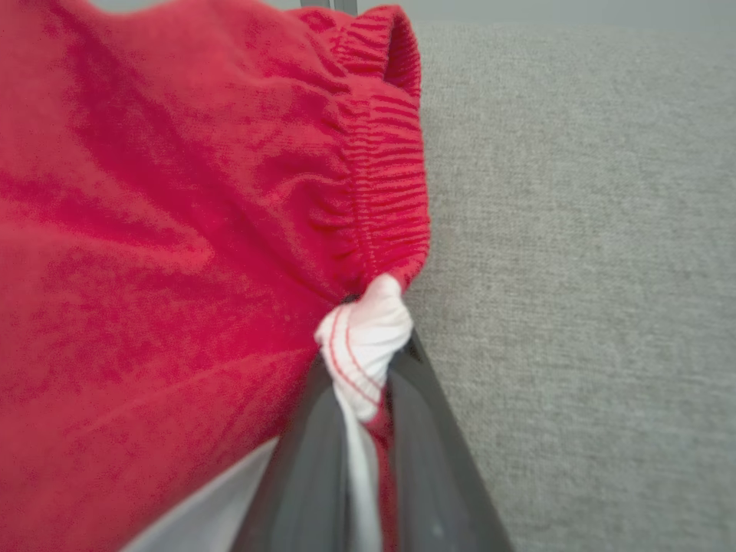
Judging from the image, how far is the surface at (731, 426) from the gathered red waistband @ (382, 152) in cm?
about 10.6 cm
I need to know: is the gathered red waistband @ (382, 152) nearer the camera than the surface at (619, 452) is?
no
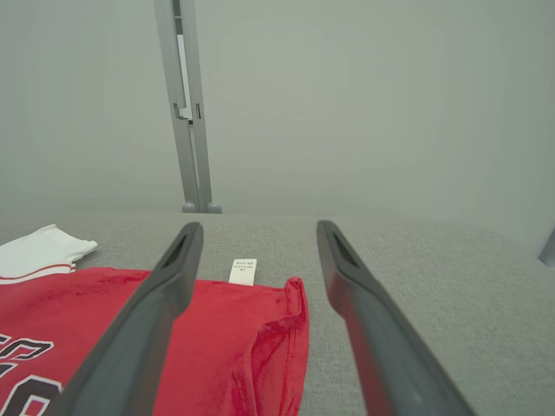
Judging from the image, how far is the hem @ (296, 312) from the surface at (31, 17) in cm?
about 82.7 cm
I need to know: is the surface at (31, 17) nearer the camera than the hem @ (296, 312) is?
no
